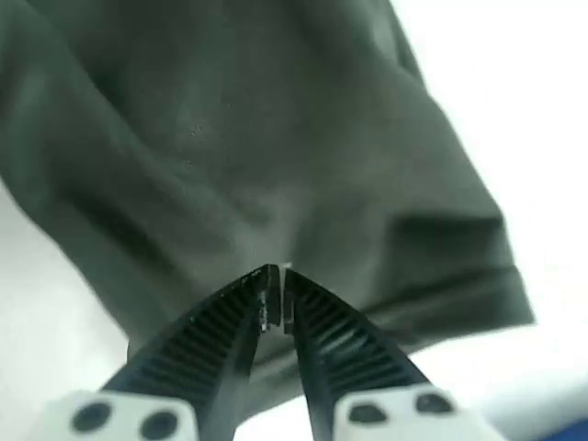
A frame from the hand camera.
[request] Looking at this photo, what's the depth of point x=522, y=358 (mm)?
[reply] 199 mm
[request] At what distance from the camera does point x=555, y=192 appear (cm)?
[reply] 18.3 cm
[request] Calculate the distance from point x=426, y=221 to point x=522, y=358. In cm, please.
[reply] 8.9 cm
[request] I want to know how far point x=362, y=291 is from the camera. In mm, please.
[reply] 176 mm
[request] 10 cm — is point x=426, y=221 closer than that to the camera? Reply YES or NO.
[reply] NO
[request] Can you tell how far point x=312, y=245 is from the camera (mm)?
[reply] 171 mm
